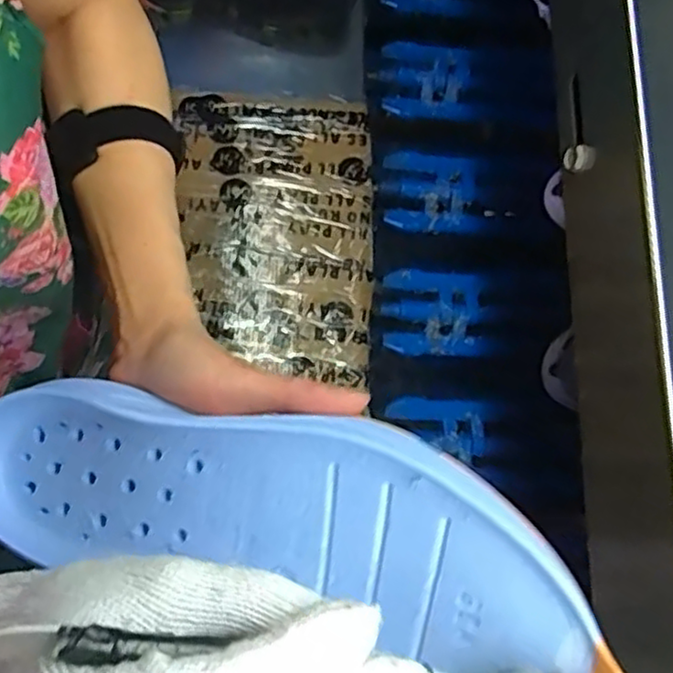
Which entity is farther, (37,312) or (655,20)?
(655,20)

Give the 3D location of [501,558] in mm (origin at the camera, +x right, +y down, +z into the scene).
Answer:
(57, 77, 254)

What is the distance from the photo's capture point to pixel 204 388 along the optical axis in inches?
11.97

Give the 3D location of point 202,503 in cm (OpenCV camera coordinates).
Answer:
(-5.9, 7.2, 29.6)

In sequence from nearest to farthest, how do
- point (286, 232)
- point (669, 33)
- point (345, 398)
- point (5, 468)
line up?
1. point (345, 398)
2. point (5, 468)
3. point (669, 33)
4. point (286, 232)

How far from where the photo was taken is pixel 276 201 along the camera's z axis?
0.71 metres

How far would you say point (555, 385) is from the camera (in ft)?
2.05

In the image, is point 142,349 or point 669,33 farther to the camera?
point 669,33

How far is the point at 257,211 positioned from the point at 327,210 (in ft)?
0.24

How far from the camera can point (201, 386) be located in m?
0.30

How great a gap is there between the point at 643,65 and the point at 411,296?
408 mm

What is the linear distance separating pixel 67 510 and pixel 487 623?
18.9 cm

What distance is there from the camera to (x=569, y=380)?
0.61m

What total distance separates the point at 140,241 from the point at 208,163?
384mm

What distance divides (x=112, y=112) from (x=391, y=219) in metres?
0.45

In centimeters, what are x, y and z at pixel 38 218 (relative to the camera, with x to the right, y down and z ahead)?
(-12.3, -4.9, 26.9)

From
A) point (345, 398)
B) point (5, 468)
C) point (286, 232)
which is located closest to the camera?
point (345, 398)

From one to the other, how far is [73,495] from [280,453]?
0.354 feet

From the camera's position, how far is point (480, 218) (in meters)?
0.78

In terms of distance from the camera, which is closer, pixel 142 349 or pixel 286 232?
pixel 142 349

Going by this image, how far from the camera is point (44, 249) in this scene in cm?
29.1

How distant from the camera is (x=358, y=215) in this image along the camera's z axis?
72.4cm

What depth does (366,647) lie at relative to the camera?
20.3cm
